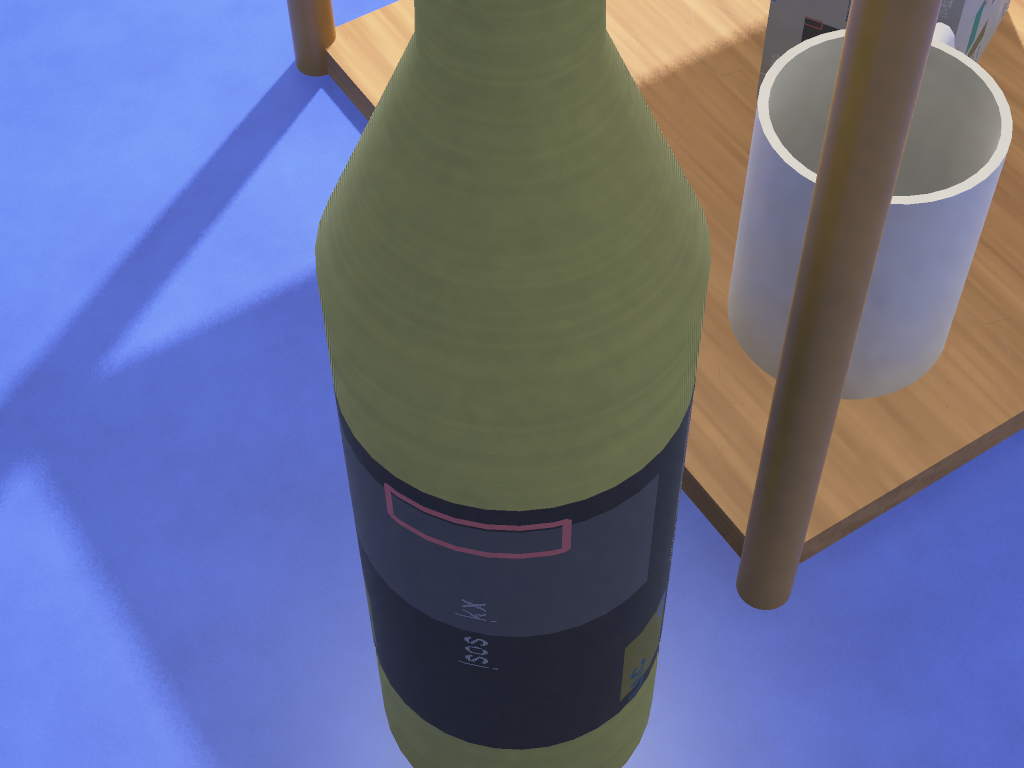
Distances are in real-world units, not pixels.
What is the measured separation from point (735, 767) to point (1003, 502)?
0.403ft

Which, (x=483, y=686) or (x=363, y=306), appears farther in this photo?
(x=483, y=686)

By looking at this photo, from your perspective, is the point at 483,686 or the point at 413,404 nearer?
the point at 413,404

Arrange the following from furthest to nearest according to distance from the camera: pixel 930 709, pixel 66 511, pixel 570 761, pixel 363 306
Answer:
pixel 66 511 > pixel 930 709 > pixel 570 761 > pixel 363 306

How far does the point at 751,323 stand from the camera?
508 mm

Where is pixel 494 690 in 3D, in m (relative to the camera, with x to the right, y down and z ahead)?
(-0.004, 0.072, 0.385)

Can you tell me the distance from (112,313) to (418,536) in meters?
0.242

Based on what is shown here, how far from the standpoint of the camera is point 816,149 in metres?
0.515

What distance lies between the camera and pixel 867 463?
0.495m

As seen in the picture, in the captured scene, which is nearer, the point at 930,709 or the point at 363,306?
the point at 363,306

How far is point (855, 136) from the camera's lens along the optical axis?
328 mm

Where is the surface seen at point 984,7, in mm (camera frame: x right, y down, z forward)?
(160, -127, 559)

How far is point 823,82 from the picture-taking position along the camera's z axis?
0.492 metres

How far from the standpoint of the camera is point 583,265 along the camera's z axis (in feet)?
0.930

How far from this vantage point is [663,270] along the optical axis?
29.6 centimetres

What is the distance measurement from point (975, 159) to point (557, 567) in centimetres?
21.6

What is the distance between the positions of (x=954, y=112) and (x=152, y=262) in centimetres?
26.7

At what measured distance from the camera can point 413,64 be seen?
27.5cm

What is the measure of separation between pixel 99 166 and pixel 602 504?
32.5 centimetres

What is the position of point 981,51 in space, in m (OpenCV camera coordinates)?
(0.170, -0.120, 0.597)

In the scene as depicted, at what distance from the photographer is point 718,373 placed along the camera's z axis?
51.6 cm

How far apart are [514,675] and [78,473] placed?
192 mm

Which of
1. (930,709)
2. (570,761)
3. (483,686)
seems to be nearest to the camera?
(483,686)
